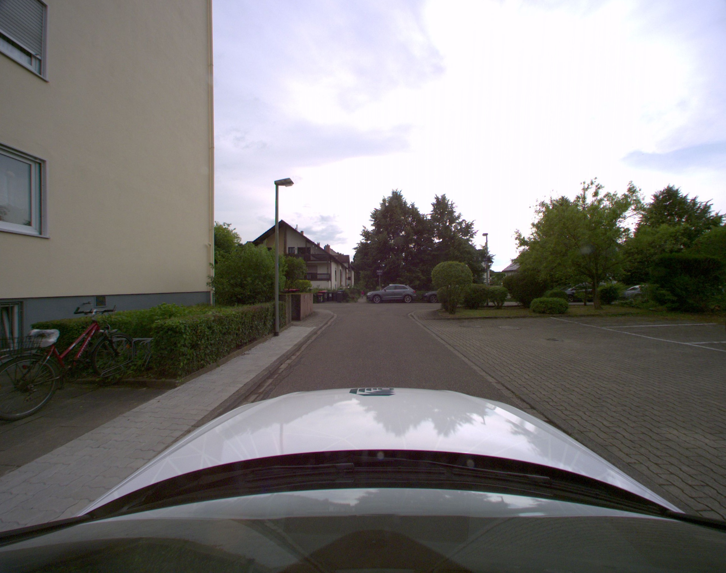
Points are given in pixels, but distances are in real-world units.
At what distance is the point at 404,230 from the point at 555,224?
48.1 ft

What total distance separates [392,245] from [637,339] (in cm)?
1914

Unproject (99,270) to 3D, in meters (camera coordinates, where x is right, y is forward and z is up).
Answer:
(-5.73, 5.79, 0.31)

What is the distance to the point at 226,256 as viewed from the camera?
812 cm

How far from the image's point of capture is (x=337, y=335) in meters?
8.37

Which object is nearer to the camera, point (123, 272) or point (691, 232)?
point (123, 272)

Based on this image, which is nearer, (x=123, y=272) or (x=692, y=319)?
(x=123, y=272)

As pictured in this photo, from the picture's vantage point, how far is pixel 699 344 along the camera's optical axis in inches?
267

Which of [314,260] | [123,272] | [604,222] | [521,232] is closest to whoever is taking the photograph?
[123,272]

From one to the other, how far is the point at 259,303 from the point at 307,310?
4.40 m

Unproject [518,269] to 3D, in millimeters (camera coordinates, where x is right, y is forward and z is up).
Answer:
(8944, 16171, 905)

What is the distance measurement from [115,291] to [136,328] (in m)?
1.85

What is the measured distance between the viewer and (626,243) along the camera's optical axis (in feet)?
39.7

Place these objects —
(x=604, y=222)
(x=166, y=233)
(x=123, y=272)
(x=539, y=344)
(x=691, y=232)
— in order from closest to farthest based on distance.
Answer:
(x=123, y=272)
(x=539, y=344)
(x=166, y=233)
(x=604, y=222)
(x=691, y=232)

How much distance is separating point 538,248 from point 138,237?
16.3 meters

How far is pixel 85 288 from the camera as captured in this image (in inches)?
216

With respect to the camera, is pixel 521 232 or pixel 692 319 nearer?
pixel 692 319

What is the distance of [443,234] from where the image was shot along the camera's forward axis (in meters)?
26.8

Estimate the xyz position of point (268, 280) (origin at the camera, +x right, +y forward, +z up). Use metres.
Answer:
(-3.13, 8.49, 0.12)

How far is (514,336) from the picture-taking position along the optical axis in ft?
27.7

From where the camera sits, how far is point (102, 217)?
5.87 metres

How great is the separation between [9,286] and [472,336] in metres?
9.76

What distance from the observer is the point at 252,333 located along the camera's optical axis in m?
6.49
